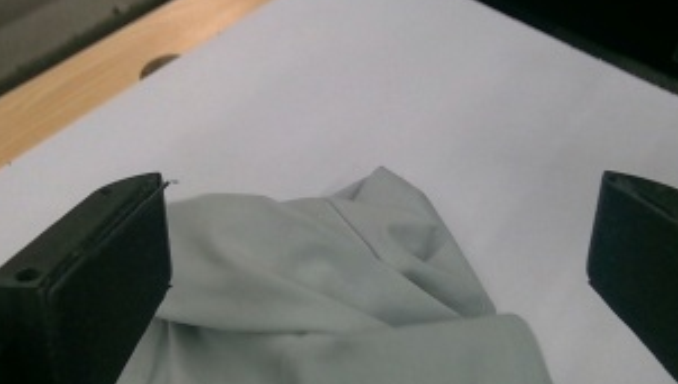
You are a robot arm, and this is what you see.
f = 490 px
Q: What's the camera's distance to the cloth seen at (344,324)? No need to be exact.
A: About 203 mm.
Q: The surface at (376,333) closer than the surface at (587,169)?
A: yes
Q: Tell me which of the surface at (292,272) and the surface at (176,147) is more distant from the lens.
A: The surface at (176,147), it's more distant.
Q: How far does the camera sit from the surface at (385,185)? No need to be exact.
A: Around 288 mm.
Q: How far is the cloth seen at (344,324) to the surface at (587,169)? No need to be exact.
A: Roughly 242 mm.
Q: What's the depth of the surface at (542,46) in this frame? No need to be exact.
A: Close to 429 mm.
